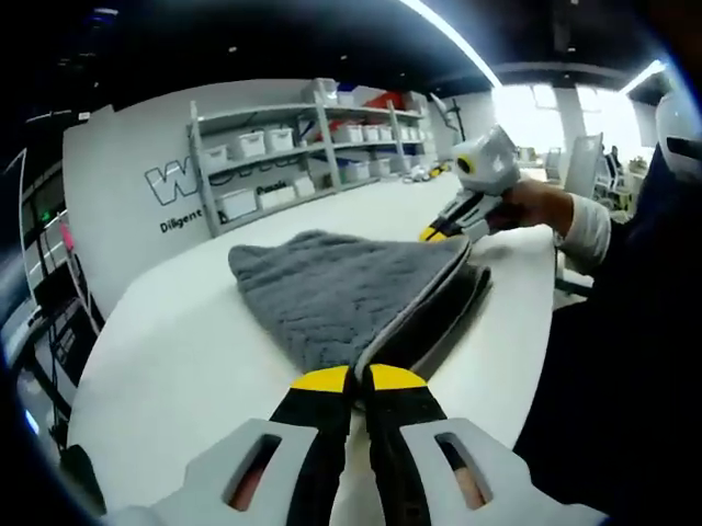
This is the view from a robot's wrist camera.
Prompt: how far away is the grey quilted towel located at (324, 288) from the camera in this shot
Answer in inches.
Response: Approximately 9.1 inches.

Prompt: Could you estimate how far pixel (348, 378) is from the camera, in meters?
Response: Roughly 0.097 meters.

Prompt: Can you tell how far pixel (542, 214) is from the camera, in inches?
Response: It's roughly 8.8 inches from the lens.

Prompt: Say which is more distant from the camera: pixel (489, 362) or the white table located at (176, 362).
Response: The white table located at (176, 362) is further away.

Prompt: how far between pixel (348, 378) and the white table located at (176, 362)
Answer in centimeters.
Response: About 22.0 centimeters apart.

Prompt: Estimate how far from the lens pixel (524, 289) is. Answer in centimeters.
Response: That's 18.3 centimeters.

